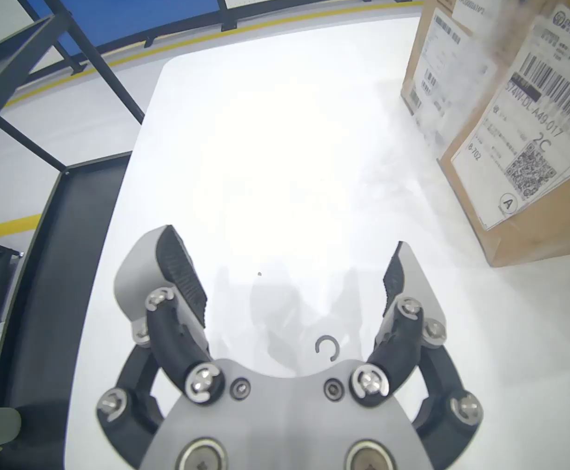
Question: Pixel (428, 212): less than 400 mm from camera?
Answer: yes

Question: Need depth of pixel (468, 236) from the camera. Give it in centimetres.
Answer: It's roughly 18.9 cm from the lens.

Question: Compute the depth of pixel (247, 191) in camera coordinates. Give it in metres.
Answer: Its depth is about 0.241 m.

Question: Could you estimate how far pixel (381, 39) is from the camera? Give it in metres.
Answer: 0.332 m or so.

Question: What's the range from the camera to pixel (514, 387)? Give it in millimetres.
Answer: Estimated at 138 mm.

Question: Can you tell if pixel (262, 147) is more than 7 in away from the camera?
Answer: yes

